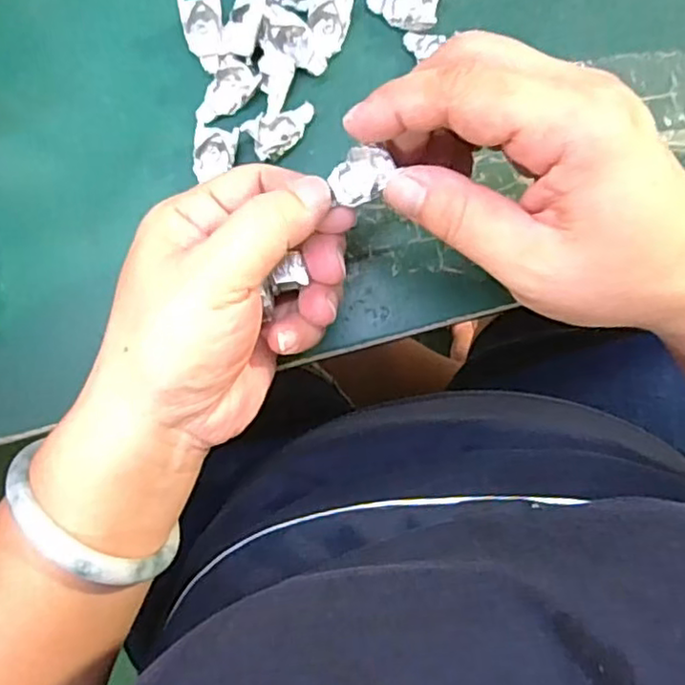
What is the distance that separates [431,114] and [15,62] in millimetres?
211

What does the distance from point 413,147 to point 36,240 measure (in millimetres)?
175

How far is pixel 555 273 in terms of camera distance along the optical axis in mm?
196

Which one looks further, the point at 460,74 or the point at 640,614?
the point at 460,74

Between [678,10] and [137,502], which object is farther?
[678,10]

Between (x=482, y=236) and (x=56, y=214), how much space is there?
0.639 ft

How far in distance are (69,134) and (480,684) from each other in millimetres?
271

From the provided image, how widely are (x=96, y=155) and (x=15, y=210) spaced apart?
0.045 m

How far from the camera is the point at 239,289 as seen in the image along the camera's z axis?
20.3 cm

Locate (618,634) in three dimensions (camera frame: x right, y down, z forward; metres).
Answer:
(0.066, 0.070, 0.165)

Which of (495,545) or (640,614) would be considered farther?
(495,545)

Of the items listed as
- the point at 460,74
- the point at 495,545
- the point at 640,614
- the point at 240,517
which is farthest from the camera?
the point at 240,517

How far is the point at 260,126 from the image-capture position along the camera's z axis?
27.4 cm

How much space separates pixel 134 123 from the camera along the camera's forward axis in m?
0.288

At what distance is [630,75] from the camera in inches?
11.27

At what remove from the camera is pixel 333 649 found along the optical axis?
171mm

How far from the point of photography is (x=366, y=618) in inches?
7.13

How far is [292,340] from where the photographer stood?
234 mm

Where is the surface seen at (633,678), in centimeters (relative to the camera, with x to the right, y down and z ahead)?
(6.6, 7.7, 15.7)

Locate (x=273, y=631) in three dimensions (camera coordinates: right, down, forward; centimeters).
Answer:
(-2.0, 8.0, 18.2)

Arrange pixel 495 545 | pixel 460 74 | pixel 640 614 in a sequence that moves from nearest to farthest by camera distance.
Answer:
pixel 640 614 < pixel 460 74 < pixel 495 545

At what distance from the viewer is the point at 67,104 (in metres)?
0.290

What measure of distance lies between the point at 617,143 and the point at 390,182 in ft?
0.220
